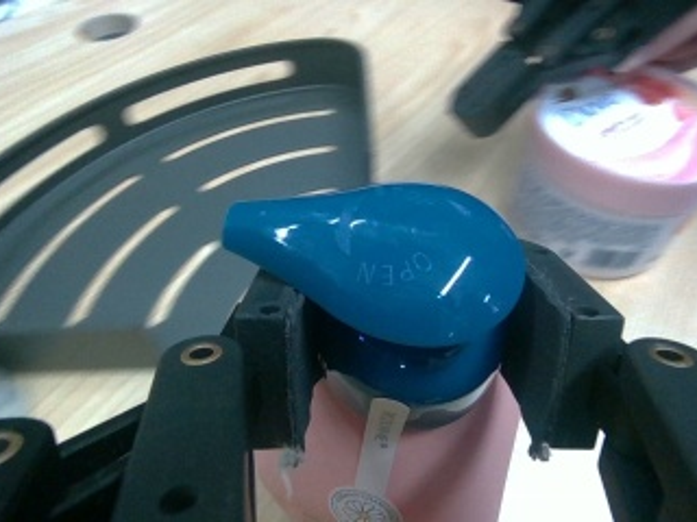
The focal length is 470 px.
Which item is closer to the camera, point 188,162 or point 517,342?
point 517,342

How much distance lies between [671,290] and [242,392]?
256 mm

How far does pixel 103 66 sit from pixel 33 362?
0.878 ft

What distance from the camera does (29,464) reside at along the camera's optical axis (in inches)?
2.13

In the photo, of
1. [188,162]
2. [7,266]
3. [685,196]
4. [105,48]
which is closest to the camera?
[685,196]

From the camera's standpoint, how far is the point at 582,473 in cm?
19.0

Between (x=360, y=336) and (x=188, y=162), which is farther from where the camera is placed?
(x=188, y=162)

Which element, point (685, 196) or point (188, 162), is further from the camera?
point (188, 162)

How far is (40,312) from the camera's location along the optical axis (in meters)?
0.243

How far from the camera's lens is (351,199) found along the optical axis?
90mm

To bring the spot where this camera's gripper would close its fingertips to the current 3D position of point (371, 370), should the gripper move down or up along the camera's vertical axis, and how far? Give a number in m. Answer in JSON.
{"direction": "down", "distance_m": 0.018}

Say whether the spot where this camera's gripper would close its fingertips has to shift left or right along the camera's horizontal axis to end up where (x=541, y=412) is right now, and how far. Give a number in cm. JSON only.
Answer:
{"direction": "right", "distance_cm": 2.0}

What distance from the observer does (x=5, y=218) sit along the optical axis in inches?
11.14

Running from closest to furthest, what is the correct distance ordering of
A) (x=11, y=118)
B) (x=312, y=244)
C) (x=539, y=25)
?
(x=312, y=244), (x=539, y=25), (x=11, y=118)

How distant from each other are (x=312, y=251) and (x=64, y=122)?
0.254 m

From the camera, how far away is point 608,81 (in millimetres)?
233

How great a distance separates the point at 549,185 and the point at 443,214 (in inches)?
6.19

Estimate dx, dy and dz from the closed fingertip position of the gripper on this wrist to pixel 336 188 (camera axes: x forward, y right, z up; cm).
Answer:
(17.9, -2.1, 4.7)

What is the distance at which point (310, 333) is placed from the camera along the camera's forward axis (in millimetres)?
89

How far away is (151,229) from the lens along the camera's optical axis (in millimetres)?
274

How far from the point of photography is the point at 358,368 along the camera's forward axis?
89 mm

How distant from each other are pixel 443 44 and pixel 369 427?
377 mm

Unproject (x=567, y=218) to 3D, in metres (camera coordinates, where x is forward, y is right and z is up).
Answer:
(0.224, 0.105, 0.020)

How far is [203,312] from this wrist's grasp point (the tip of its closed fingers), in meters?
0.157

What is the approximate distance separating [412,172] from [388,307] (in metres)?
0.231

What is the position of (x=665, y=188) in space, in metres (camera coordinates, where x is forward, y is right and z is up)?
(0.193, 0.133, 0.031)

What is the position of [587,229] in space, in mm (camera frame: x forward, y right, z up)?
(221, 114, 15)
